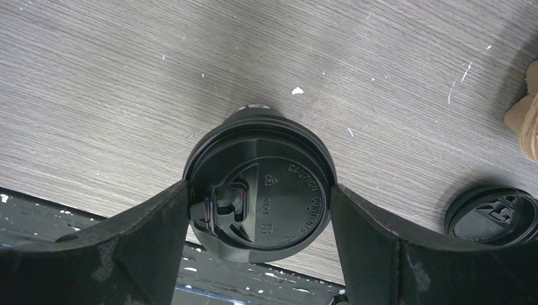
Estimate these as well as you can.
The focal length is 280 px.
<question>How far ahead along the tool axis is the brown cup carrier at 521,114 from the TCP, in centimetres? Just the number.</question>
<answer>9.9</answer>
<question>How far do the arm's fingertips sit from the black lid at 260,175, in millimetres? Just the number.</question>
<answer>13</answer>
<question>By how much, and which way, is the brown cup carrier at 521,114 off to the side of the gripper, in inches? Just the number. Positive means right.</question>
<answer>9.0</answer>
